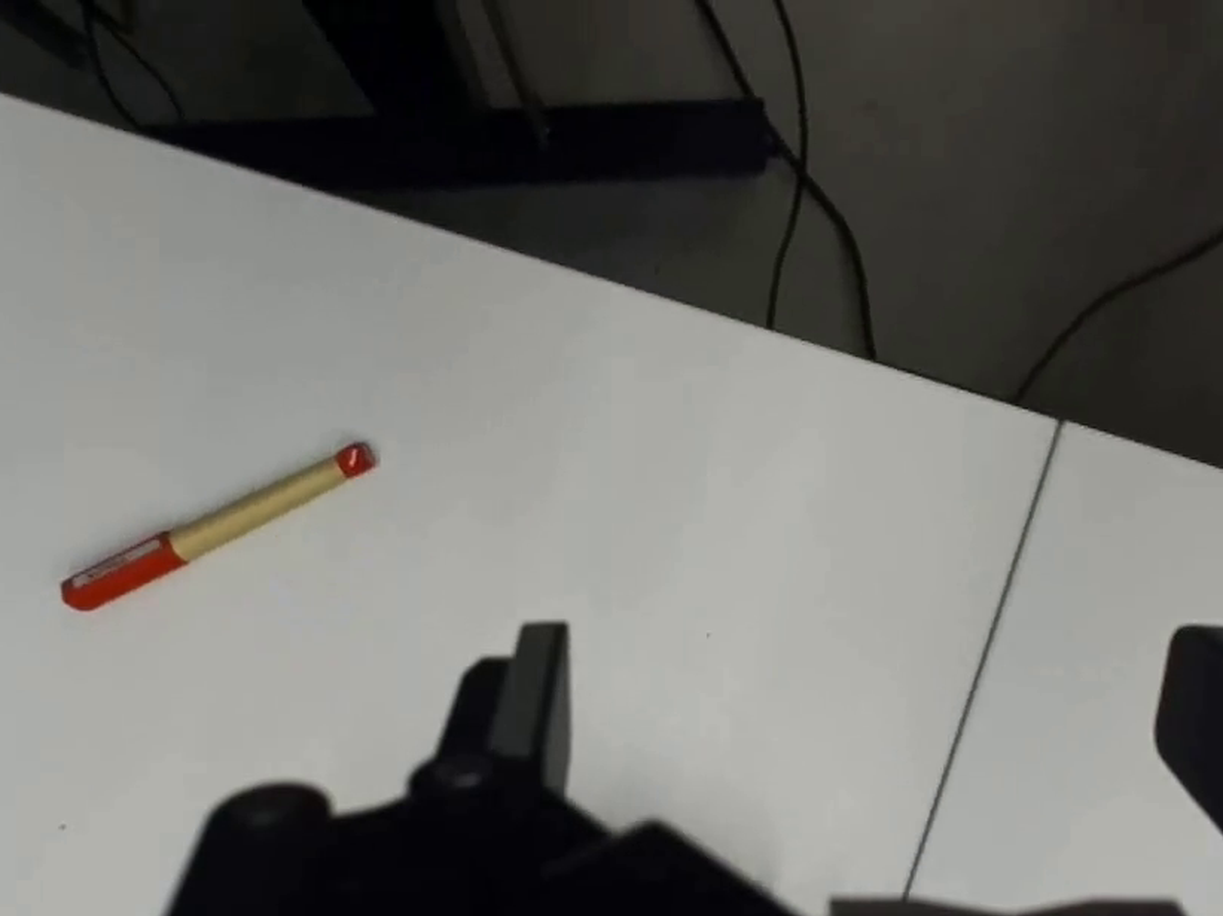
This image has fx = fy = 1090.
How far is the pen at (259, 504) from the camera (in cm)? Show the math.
True span ≈ 13.5 cm
Endpoints: (64, 602), (372, 449)
Apparent span = √((372 − 64)² + (602 − 449)²) = 344 px
Depth = focal length × true span ÷ apparent span = 1090 × 13.5 ÷ 344 = 42.8 cm
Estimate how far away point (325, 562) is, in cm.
44.5
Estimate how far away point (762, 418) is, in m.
0.44
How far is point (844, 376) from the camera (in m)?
0.44
